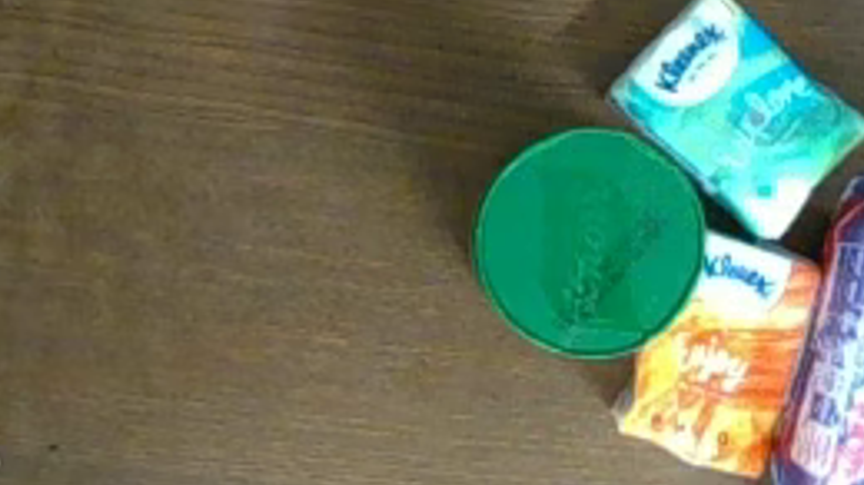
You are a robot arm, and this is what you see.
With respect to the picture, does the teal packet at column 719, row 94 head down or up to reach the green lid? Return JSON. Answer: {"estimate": "down"}
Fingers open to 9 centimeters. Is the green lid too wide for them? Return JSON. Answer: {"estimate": false}
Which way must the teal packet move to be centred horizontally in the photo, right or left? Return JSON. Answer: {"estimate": "left"}
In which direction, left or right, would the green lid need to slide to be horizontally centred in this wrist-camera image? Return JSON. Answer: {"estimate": "left"}
